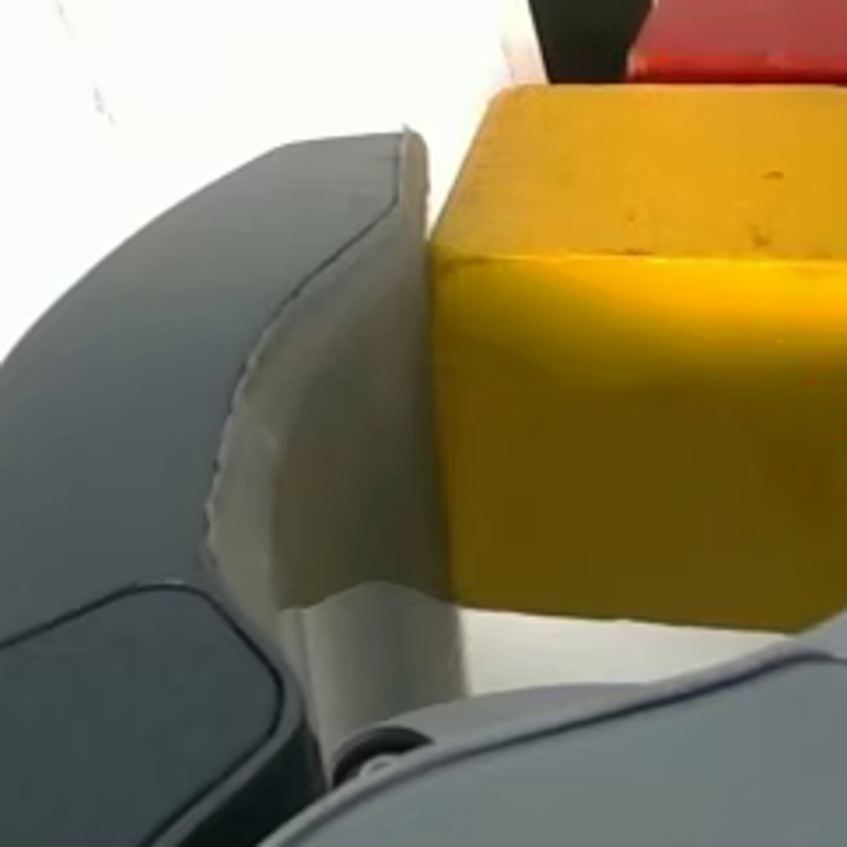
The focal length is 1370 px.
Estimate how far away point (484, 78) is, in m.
0.210
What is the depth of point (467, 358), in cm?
11.6
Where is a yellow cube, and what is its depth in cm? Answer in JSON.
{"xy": [663, 355], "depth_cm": 11.2}
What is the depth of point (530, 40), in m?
0.205
